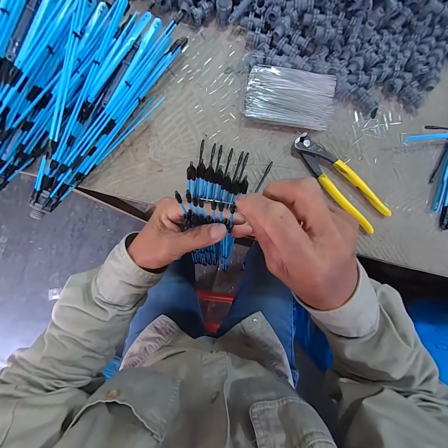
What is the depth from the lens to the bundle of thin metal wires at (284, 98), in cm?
34.8
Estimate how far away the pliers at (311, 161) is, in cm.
33.1
